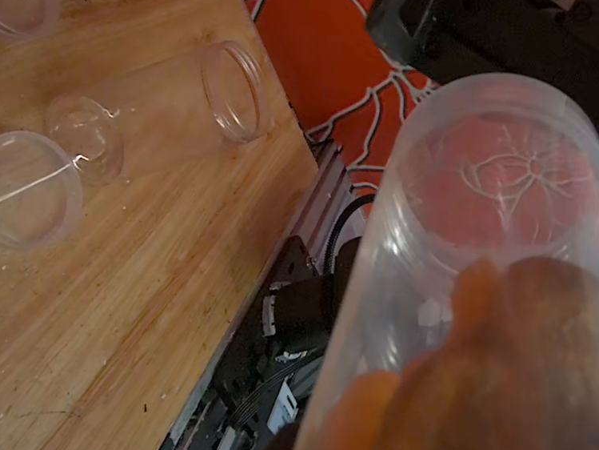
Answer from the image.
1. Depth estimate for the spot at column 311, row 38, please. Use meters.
In this image, the depth of the spot at column 311, row 38 is roughly 0.765 meters.
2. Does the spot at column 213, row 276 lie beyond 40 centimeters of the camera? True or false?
True.
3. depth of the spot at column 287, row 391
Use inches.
Relative to the camera, the spot at column 287, row 391 sits at a depth of 22.9 inches.
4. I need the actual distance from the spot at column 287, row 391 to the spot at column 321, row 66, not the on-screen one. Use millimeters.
Measured in 3D, the distance from the spot at column 287, row 391 to the spot at column 321, row 66 is 416 millimeters.
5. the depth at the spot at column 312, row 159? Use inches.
Measured from the camera, the spot at column 312, row 159 is 29.4 inches away.
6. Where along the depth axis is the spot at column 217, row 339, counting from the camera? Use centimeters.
Seen from the camera, the spot at column 217, row 339 lies at a depth of 51.1 centimeters.
